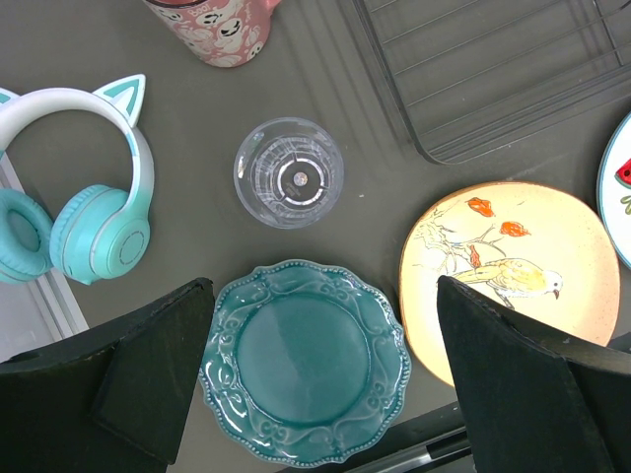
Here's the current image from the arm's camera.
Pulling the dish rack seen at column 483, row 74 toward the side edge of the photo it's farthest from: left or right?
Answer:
left
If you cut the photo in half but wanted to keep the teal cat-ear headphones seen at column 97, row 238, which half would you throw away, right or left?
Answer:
right
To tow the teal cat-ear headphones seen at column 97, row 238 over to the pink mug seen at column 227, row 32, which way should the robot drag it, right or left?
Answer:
right
